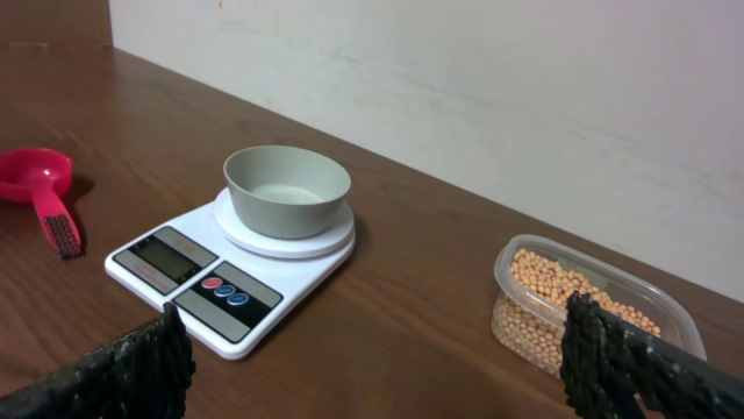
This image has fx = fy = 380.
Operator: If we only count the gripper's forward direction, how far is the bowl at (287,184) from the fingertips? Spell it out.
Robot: thirty-two centimetres
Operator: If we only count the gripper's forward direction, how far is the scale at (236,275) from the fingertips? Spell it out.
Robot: twenty centimetres
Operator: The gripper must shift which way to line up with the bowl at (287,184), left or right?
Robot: left
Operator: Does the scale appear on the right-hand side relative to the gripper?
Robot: no
